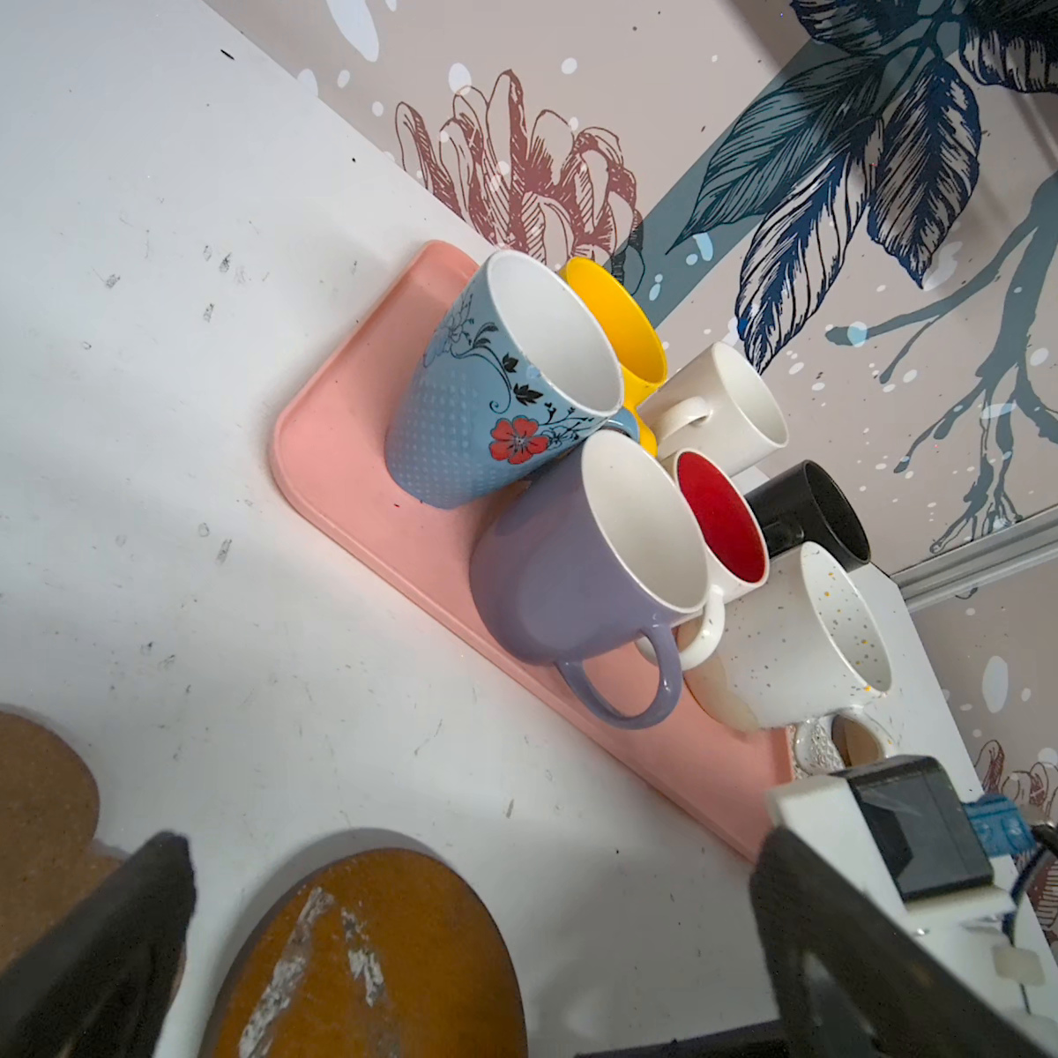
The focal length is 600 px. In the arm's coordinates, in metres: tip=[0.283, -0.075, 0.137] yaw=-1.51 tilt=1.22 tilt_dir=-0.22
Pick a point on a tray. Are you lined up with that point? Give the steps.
Tray: pixel (716, 769)
Spot straight below the gripper: (197, 932)
Gap right in the picture ≈ 0.286 m
Gap up in the picture ≈ 0.090 m
Picture right, in the arm's axes = (cos(yaw), sin(yaw)) = (cos(-1.51), sin(-1.51)) = (0.061, -0.998)
Picture up, in the arm's axes = (-sin(yaw), cos(yaw)) = (0.998, 0.061)
Move = gap right × picture right + gap up × picture up = 0.286 × (0.061, -0.998) + 0.090 × (0.998, 0.061) = (0.107, -0.280) m
New position = tip + move = (0.283, -0.075) + (0.107, -0.280) = (0.390, -0.355) m
Distance to move = √(0.107² + (-0.280)²) = 0.300 m
Lined up (within 0.02 m)? 0.300 ≥ 0.02, so no
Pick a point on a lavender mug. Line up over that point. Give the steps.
Lavender mug: pixel (592, 556)
Spot straight below the gripper: (197, 932)
Gap right in the picture ≈ 0.100 m
Gap up in the picture ≈ 0.119 m
Picture right, in the arm's axes = (cos(yaw), sin(yaw)) = (cos(-1.51), sin(-1.51)) = (0.061, -0.998)
Picture up, in the arm's axes = (-sin(yaw), cos(yaw)) = (0.998, 0.061)
Move = gap right × picture right + gap up × picture up = 0.100 × (0.061, -0.998) + 0.119 × (0.998, 0.061) = (0.125, -0.093) m
New position = tip + move = (0.283, -0.075) + (0.125, -0.093) = (0.408, -0.168) m
Distance to move = √(0.125² + (-0.093)²) = 0.156 m
Lined up before moving (within 0.02 m)? 0.156 ≥ 0.02, so no
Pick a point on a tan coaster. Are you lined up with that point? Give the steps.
Tan coaster: pixel (376, 972)
Spot straight below the gripper: (197, 932)
Gap right in the picture ≈ 0.055 m
Gap up in the picture ≈ -0.008 m
Picture right, in the arm's axes = (cos(yaw), sin(yaw)) = (cos(-1.51), sin(-1.51)) = (0.061, -0.998)
Picture up, in the arm's axes = (-sin(yaw), cos(yaw)) = (0.998, 0.061)
Move = gap right × picture right + gap up × picture up = 0.055 × (0.061, -0.998) + (-0.008) × (0.998, 0.061) = (-0.005, -0.055) m
New position = tip + move = (0.283, -0.075) + (-0.005, -0.055) = (0.278, -0.130) m
Distance to move = √((-0.005)² + (-0.055)²) = 0.055 m
Lined up (within 0.02 m)? 0.055 ≥ 0.02, so no
